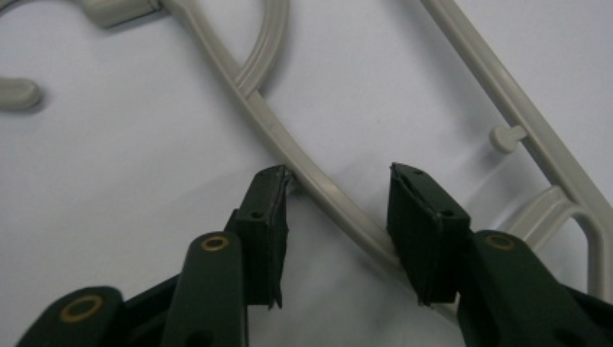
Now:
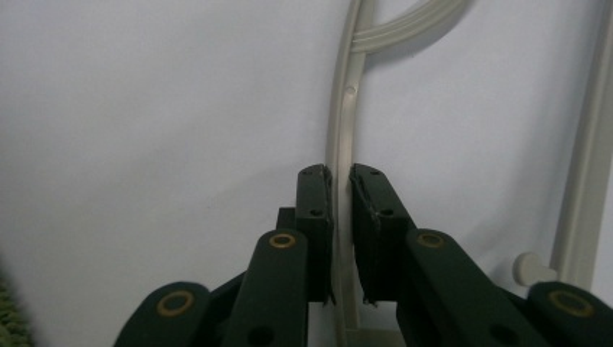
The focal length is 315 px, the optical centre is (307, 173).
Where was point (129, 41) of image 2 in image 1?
[78, 90]
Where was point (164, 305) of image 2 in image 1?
on the gripper
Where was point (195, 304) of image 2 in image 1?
on the gripper
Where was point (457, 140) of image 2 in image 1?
hidden
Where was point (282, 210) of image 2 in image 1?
on the gripper
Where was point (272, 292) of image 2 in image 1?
on the gripper
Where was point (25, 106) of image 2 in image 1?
out of view
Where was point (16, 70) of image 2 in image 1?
out of view
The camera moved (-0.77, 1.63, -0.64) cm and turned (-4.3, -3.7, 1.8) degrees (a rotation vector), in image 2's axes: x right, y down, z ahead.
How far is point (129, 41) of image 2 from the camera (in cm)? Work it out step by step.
Match in image 1: (78, 90)
Lens distortion: small
With the camera's turn undone = (78, 90) rotated by (4.3, 3.7, -1.8) degrees = (101, 75)
Shift in y = 75 - 41 = 34 px
Pixels from centre = 75 - 173 = -98 px
Depth = (focal length * move down - pixels from centre * move ahead) / shift = (315 * 1.63 - (-98) * (-0.64)) / 34 = (513.45 - 62.72) / 34 = 450.73 / 34 = 13.3 cm
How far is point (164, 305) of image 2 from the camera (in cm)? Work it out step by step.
Match in image 1: it moves with the camera, so can't triangulate
Estimated depth: about 5.3 cm
